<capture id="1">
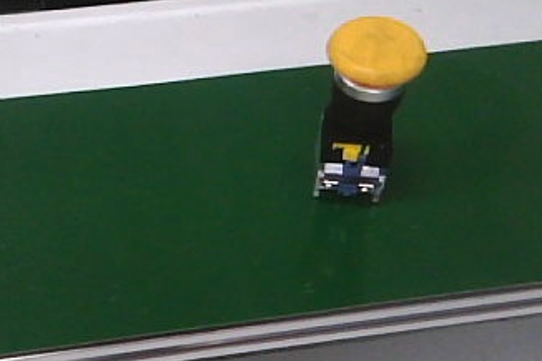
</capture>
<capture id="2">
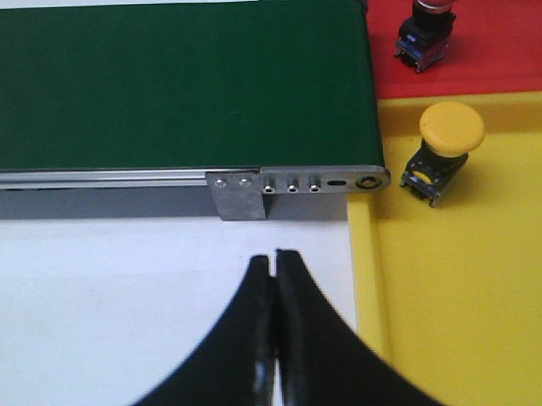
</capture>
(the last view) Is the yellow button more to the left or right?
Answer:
right
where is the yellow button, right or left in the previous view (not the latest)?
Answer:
right
